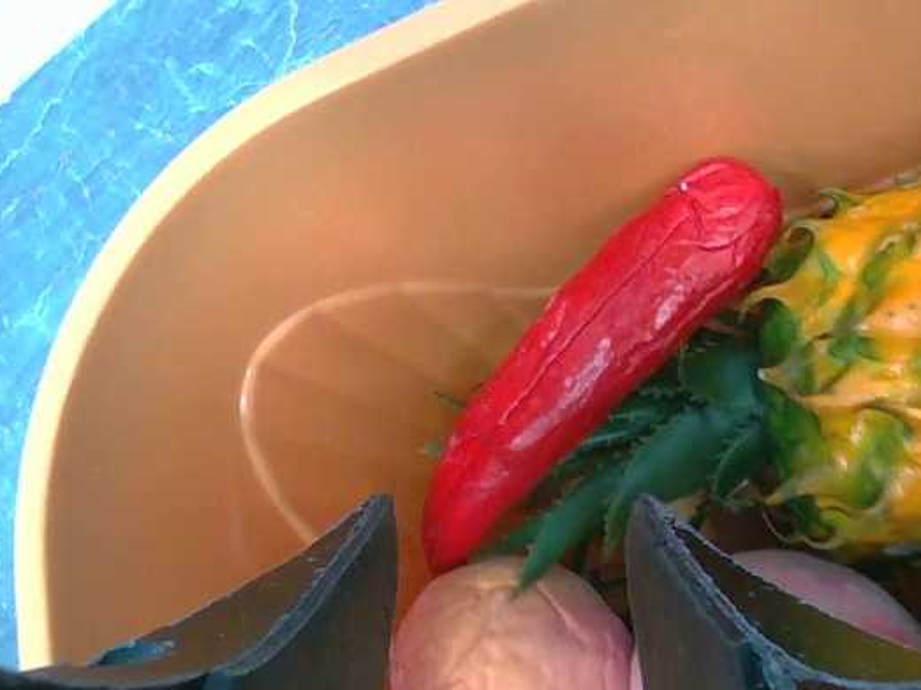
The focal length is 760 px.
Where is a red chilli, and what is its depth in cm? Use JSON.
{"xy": [670, 271], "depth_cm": 16.6}
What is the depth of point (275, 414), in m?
0.181
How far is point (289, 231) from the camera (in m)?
0.152
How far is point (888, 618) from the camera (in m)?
0.158
